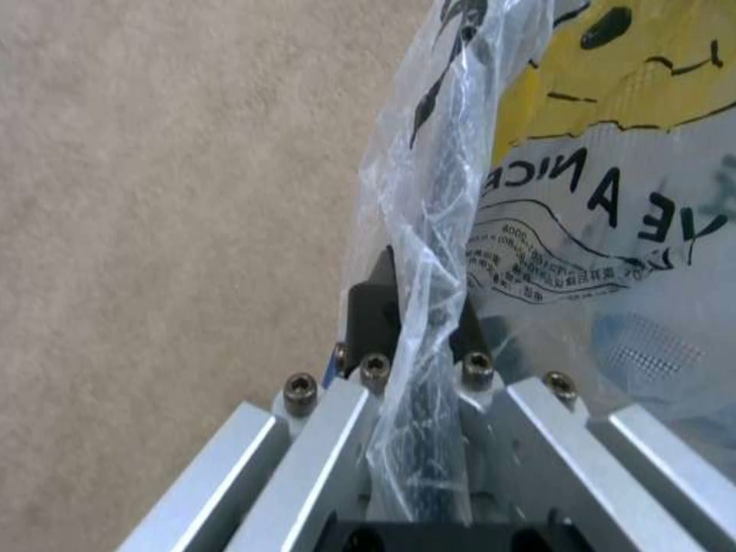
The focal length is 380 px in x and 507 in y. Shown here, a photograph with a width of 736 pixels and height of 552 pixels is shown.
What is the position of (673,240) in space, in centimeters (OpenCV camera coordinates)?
(16.0, -1.4, 19.6)

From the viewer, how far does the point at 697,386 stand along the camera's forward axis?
0.212 metres

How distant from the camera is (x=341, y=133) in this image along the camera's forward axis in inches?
20.91

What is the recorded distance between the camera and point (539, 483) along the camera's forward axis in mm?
80

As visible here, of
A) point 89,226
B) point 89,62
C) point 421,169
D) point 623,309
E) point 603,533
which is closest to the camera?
point 603,533

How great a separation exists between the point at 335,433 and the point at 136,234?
0.434m

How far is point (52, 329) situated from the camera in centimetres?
37.9

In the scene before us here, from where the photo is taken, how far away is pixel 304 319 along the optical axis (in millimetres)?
441

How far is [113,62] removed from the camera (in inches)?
19.36

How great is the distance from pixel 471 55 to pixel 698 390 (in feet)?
0.710

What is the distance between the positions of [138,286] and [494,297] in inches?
14.50

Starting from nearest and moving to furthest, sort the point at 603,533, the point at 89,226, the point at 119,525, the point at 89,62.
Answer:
the point at 603,533, the point at 119,525, the point at 89,226, the point at 89,62

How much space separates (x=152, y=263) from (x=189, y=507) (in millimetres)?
411

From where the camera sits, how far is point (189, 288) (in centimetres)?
42.1

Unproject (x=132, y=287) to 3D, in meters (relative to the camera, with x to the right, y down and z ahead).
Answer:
(-0.256, 0.010, 0.407)

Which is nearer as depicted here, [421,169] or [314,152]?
[421,169]

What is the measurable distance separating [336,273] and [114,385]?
251 millimetres

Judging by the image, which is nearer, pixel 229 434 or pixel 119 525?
pixel 229 434

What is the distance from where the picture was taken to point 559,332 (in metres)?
0.261

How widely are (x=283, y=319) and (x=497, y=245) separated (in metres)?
0.269

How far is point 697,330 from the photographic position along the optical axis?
20.2 centimetres

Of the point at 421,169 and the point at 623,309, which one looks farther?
the point at 623,309

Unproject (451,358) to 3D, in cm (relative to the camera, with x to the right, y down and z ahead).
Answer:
(2.2, 1.7, 10.1)
